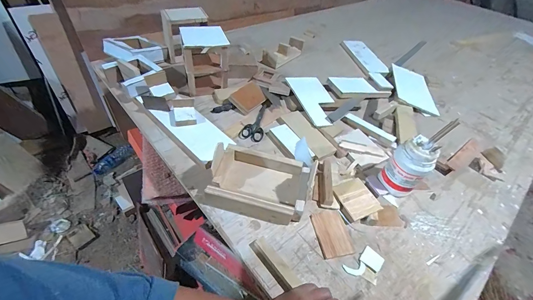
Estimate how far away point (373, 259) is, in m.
0.470
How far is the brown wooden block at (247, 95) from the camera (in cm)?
73.2
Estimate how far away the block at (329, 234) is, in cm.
50.2
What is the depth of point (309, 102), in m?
0.748
